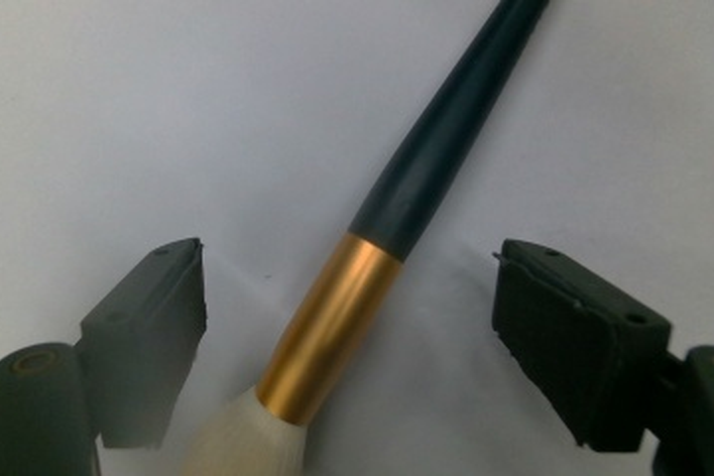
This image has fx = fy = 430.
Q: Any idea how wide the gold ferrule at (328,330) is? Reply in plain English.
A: About 1.7 centimetres.
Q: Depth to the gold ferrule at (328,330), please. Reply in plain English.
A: 10.6 centimetres from the camera.
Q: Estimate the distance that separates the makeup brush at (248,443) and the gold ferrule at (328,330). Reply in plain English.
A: Around 3.2 centimetres, point to point.
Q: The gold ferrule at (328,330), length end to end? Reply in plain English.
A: Around 4.8 centimetres, longest side.
